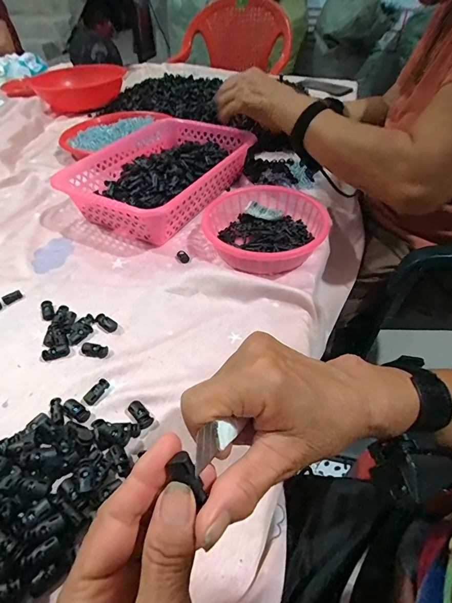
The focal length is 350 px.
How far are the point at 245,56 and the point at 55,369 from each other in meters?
1.26

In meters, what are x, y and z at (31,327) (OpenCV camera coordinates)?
(-0.231, 0.031, 0.419)

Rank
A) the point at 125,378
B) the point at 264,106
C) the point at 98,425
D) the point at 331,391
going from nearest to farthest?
the point at 331,391 < the point at 98,425 < the point at 125,378 < the point at 264,106

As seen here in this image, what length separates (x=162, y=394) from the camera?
0.36 metres

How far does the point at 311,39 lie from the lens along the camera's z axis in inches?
62.38

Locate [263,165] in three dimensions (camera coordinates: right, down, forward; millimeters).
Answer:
(72, -257, 670)

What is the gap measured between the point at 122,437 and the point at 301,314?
0.24 m

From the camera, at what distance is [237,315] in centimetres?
43.0

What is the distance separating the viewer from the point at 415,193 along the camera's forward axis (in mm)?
453

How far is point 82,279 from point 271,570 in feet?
1.26

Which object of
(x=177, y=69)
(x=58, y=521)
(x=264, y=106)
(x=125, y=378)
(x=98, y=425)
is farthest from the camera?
(x=177, y=69)

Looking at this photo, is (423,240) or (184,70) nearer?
(423,240)

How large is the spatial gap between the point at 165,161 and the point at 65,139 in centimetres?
27.3

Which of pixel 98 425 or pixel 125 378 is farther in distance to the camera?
pixel 125 378

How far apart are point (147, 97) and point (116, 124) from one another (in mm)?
140

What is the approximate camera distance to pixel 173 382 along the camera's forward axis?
0.37 meters

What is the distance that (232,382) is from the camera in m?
0.19

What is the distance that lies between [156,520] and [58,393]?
0.24 meters

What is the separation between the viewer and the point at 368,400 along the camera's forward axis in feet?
0.74

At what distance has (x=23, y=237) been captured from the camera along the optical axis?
541 mm

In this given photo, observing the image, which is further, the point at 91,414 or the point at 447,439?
the point at 91,414

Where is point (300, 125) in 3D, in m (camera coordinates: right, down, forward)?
(0.107, -0.253, 0.508)

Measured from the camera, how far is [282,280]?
1.512ft
